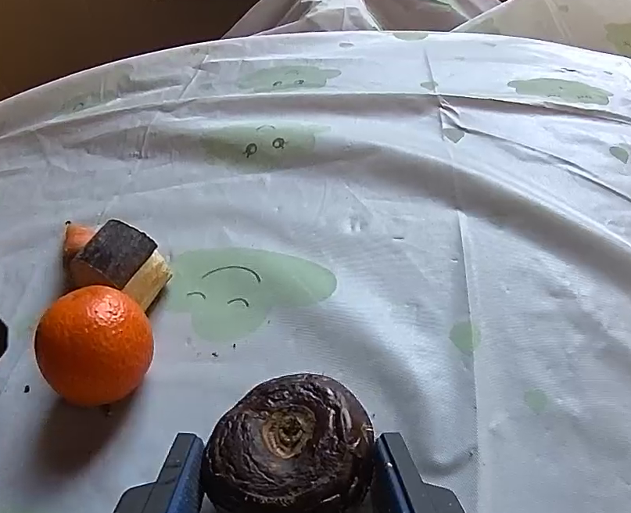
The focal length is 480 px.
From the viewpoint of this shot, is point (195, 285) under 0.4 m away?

Yes.

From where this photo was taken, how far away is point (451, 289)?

It's roughly 0.163 m from the lens.

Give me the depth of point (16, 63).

It's roughly 1.171 m from the lens.

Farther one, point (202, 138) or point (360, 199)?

Point (202, 138) is further away.

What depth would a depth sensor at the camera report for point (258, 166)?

Roughly 0.232 m.

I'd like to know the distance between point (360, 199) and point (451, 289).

Somewhere around 0.062 m.

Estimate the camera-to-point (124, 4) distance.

That's 1.059 m.

